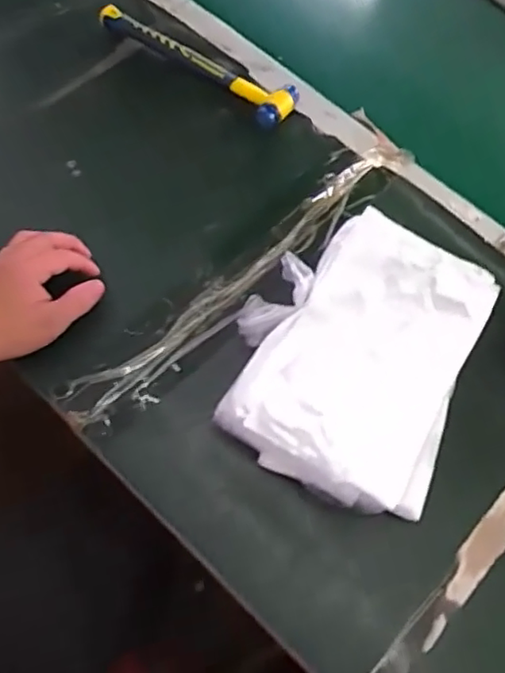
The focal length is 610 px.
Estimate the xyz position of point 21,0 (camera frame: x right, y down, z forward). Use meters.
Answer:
(-0.277, -0.402, 0.761)

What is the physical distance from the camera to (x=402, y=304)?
52.4 centimetres

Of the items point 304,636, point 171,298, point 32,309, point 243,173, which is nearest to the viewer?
point 304,636

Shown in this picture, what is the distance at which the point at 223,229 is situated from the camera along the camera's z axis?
0.629 m

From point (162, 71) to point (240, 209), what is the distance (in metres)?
0.201

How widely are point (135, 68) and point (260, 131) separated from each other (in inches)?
6.70

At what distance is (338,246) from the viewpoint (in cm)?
54.6

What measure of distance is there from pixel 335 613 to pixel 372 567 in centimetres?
4.6

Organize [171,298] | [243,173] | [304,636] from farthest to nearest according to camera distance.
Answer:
[243,173] > [171,298] > [304,636]

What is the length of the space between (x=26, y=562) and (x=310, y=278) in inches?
20.23

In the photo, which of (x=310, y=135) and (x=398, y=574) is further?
(x=310, y=135)

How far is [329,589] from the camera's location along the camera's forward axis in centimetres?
48.6

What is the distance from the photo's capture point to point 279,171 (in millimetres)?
648

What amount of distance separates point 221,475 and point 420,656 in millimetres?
213

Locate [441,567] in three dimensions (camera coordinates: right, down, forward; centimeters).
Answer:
(15.2, 18.5, 48.2)

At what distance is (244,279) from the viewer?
587 millimetres

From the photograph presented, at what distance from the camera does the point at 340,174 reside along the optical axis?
25.82 inches

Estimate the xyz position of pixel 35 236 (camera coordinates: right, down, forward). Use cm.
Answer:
(-19.3, -8.8, 55.6)

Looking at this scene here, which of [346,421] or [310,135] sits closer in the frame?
[346,421]

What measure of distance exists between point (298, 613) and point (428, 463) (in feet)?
0.520

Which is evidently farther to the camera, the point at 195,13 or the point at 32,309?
the point at 195,13

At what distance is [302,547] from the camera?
0.499 metres

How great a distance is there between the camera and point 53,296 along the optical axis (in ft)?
1.760
